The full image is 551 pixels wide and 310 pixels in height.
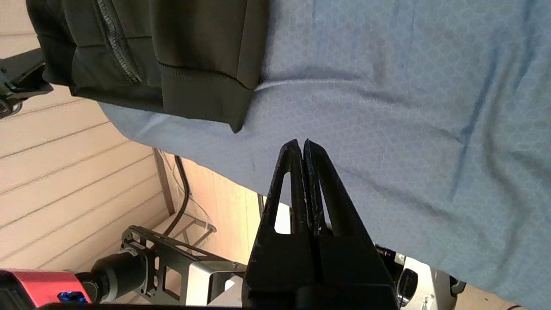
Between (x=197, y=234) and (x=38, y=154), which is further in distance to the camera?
(x=197, y=234)

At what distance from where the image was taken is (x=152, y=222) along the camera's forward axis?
1.731 m

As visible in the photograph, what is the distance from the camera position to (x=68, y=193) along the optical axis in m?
1.246

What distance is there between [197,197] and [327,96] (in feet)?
5.177

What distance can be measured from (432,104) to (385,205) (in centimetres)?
10.5

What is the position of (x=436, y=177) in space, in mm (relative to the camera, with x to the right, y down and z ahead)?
(132, 17, 226)

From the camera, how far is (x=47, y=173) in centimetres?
114.5

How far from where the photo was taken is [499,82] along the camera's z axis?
180 mm

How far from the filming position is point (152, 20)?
246 millimetres

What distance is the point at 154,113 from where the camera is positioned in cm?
39.9

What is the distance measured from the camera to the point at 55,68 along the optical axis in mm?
405

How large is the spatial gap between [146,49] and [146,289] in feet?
1.655

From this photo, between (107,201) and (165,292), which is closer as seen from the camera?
(165,292)

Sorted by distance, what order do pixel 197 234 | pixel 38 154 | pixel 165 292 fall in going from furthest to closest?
pixel 197 234
pixel 38 154
pixel 165 292

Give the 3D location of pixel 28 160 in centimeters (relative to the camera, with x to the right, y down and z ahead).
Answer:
(-97.6, 1.2, 107.5)

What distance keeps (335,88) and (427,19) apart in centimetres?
8.3

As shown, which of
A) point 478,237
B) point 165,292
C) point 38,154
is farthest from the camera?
point 38,154

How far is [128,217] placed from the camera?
1.577 metres

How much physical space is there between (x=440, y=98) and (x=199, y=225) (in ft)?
5.776

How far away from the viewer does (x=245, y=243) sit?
1.595 m

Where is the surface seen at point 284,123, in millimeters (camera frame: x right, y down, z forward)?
(8, -35, 285)

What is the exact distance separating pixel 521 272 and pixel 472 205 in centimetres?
7.6
